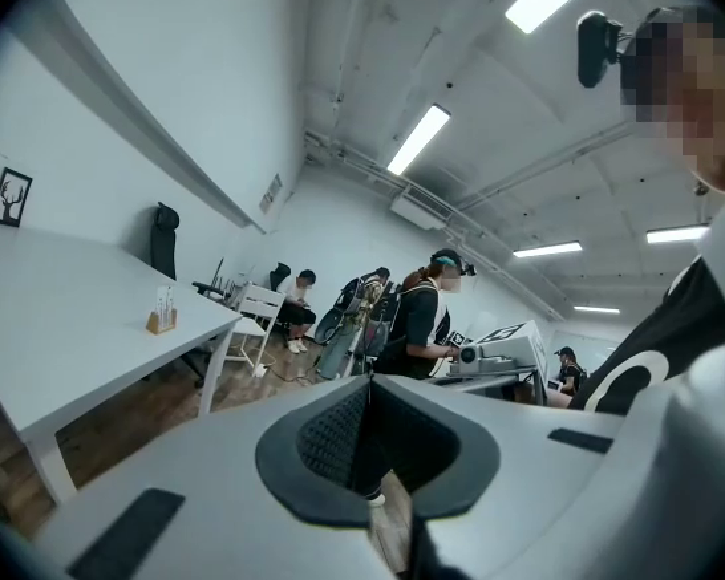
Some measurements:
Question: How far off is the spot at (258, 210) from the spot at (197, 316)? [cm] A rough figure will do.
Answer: 202

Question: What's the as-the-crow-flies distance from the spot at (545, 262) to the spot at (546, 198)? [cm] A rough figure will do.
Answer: 197

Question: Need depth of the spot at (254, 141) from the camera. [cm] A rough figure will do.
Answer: 142

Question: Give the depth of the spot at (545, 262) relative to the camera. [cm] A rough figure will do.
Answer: 332

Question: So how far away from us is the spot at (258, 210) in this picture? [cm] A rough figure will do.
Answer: 223

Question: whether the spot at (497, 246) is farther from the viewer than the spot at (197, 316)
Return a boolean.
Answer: True

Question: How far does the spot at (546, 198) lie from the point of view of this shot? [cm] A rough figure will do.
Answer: 203

